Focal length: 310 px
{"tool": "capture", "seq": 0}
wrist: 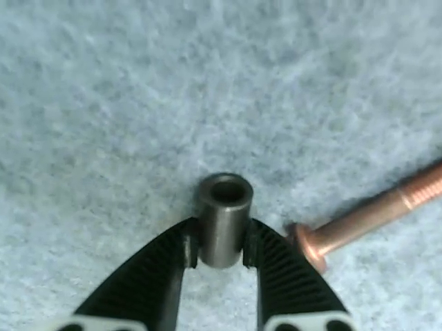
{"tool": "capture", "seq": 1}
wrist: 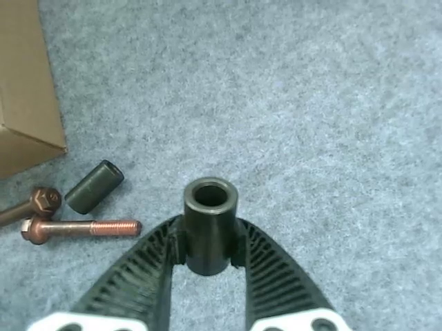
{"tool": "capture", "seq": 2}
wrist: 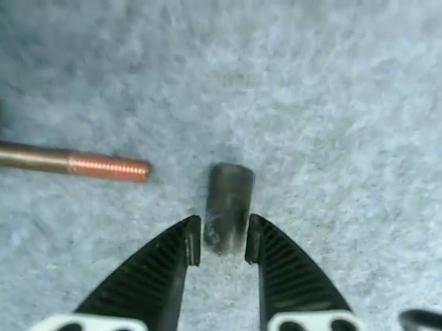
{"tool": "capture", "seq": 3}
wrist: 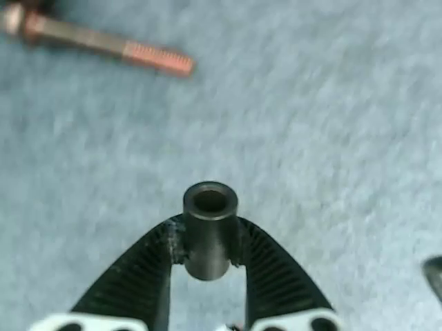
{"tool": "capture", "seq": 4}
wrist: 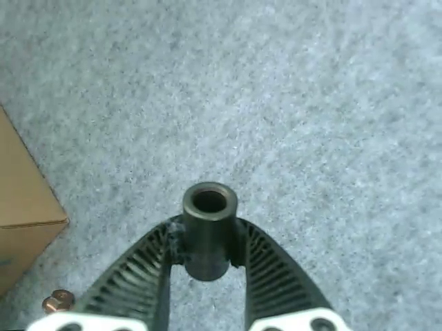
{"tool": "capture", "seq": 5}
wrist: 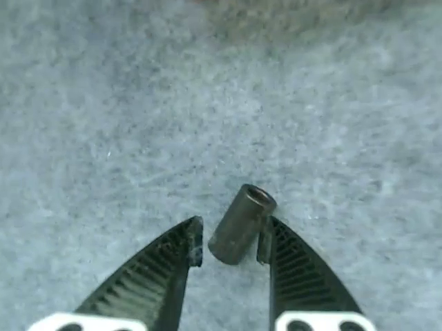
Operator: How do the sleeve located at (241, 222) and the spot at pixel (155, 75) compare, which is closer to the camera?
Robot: the sleeve located at (241, 222)
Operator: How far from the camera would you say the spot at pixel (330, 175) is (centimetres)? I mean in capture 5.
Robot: 13.3 cm
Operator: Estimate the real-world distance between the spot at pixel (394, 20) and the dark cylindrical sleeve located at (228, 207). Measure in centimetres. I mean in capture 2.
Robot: 8.6 cm
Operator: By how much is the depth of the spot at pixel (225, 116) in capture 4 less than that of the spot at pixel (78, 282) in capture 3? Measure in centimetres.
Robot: 3.6 cm
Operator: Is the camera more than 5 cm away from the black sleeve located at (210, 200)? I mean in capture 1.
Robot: yes
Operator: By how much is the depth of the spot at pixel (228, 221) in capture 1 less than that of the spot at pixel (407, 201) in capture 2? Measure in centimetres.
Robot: 4.1 cm
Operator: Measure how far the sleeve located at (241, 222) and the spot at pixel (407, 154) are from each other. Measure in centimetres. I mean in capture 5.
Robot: 7.1 cm
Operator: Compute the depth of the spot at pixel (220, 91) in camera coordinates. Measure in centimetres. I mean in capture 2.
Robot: 11.4 cm
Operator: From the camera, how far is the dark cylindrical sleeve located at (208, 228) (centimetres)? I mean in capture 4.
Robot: 9.8 cm
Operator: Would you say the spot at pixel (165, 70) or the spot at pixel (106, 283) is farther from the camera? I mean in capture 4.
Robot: the spot at pixel (165, 70)
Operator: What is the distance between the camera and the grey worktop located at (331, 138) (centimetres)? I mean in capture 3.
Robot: 16.6 cm
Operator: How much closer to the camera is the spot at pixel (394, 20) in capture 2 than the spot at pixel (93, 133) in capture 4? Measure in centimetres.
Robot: 12.5 cm
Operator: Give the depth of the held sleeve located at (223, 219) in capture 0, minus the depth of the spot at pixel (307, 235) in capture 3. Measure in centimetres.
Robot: -10.3 cm
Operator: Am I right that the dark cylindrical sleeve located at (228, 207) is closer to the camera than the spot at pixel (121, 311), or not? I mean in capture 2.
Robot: no
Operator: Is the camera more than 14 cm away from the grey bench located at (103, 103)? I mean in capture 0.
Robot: no
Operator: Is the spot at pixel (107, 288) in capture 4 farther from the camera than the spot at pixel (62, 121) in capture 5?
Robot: no
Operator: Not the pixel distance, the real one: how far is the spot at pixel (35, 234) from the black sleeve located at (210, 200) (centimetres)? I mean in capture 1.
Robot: 14.9 cm
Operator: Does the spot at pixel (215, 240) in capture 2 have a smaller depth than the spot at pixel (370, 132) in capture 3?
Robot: yes
